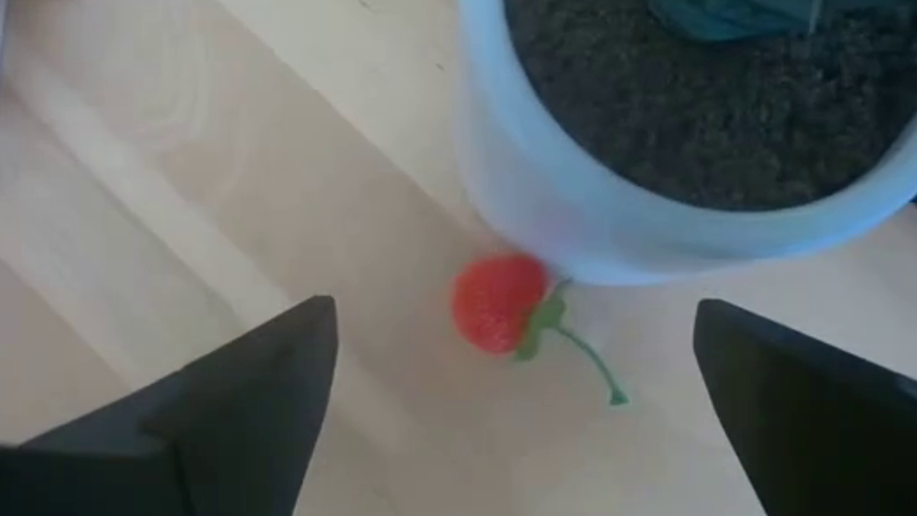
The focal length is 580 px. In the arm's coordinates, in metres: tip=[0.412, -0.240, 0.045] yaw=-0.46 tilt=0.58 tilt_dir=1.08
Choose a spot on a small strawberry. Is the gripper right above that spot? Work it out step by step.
Small strawberry: at (504, 309)
Where the gripper would land: (509, 347)
Offset right in the image ≈ -0.002 m
Offset up in the image ≈ 0.010 m
Image right, in the arm's axes = (cos(yaw), sin(yaw)) = (cos(-0.46), sin(-0.46)) = (0.896, -0.444)
Image up, in the arm's axes = (-sin(yaw), cos(yaw)) = (0.444, 0.896)
Move = offset right · image right + offset up · image up = -0.002 · (0.896, -0.444) + 0.010 · (0.444, 0.896) = (0.003, 0.010) m
Target = tip + move = (0.412, -0.240) + (0.003, 0.010) = (0.415, -0.230) m
Distance to move = √(0.003² + 0.010²) = 0.010 m
Lined up (within 0.02 m)? 0.010 < 0.02, so yes
